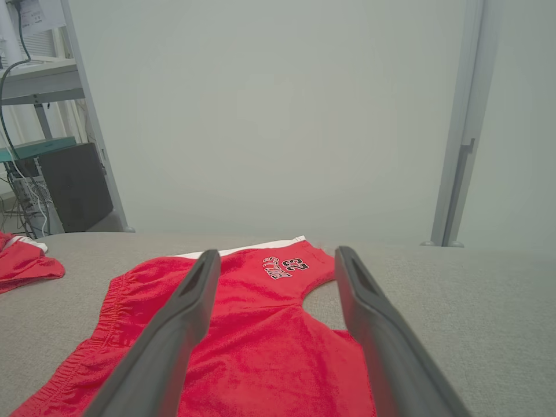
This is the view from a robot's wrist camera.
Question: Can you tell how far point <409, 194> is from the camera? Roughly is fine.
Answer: 0.72m

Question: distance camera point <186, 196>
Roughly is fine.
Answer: 0.87m

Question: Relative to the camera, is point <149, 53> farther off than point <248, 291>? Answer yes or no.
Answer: yes

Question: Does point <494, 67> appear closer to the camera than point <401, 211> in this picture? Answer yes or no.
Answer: yes

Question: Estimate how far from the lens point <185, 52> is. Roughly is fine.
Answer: 0.73m

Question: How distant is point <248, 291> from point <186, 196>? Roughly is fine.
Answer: 0.60m

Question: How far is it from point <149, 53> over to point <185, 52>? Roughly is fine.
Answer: 0.10m

